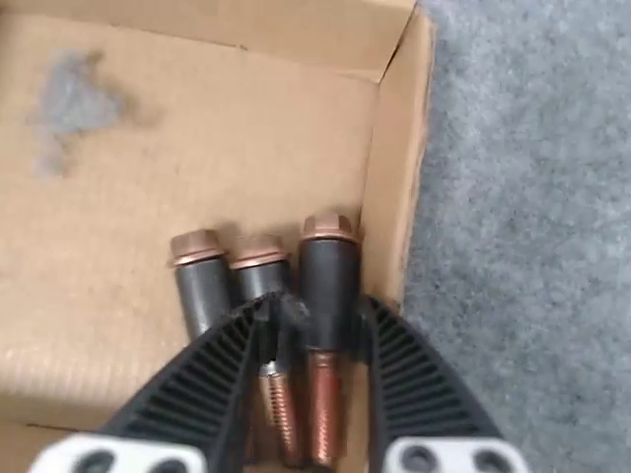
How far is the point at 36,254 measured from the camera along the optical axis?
153mm

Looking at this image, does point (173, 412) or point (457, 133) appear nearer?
point (173, 412)

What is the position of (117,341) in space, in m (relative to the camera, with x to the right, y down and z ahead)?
(-0.070, 0.035, 0.151)

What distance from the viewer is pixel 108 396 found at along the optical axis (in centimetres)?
14.8

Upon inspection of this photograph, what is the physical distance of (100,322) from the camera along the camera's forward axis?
151mm

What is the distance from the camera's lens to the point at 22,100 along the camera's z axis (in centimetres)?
16.0

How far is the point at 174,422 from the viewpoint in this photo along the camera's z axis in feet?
0.274

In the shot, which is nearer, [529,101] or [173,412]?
[173,412]

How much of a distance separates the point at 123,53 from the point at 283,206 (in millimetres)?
81

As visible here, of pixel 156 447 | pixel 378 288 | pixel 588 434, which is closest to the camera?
pixel 156 447

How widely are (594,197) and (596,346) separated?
55 millimetres

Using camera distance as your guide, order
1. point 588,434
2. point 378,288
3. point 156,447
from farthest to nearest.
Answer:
point 588,434 > point 378,288 > point 156,447

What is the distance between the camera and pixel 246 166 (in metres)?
0.161

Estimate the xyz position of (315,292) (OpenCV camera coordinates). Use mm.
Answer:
(-3, 17, 138)

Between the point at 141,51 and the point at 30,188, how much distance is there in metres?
0.063

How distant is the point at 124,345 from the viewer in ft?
0.495

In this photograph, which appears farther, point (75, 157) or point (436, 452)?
point (75, 157)

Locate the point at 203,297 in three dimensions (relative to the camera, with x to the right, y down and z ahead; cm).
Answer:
(-3.7, 1.8, 13.7)

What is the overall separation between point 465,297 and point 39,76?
0.173 metres

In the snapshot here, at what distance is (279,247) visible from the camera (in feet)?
0.474

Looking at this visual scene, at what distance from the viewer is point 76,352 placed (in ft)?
0.491

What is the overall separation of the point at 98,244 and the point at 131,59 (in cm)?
6.9

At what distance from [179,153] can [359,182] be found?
0.215 feet
